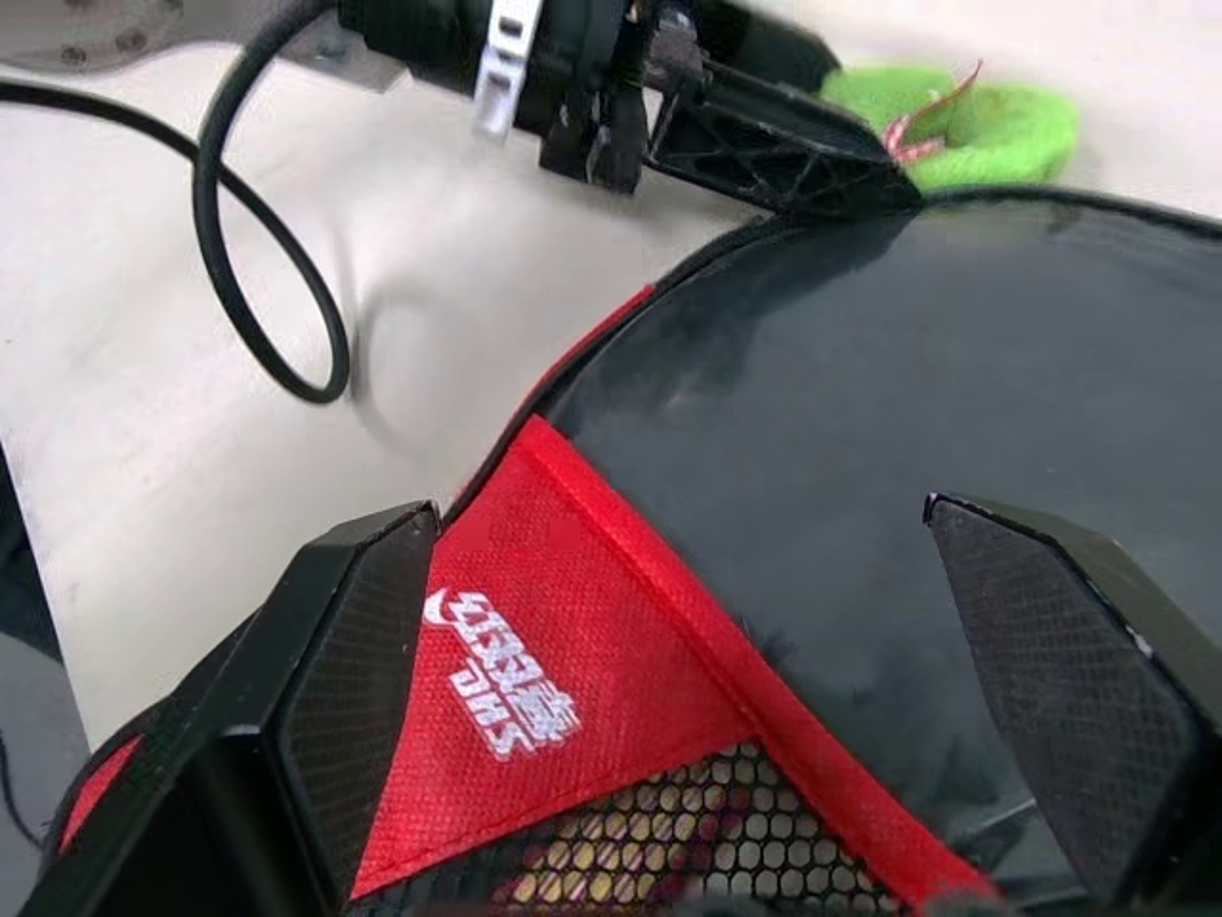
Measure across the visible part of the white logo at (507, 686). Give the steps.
Real span ≈ 3.2 cm
Edges: (455, 601), (543, 744)
Span in pixels = √((543 − 455)² + (744 − 601)²) = 168 px
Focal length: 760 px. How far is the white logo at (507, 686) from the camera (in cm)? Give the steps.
Depth = focal length × real span ÷ span in pixels = 760 × 3.2 ÷ 168 = 14.5 cm
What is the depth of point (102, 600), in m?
0.207
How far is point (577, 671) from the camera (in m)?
0.139
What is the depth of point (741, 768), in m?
0.128
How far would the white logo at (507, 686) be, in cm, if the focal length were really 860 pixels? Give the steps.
Depth = focal length × real span ÷ span in pixels = 860 × 3.2 ÷ 168 = 16.4 cm
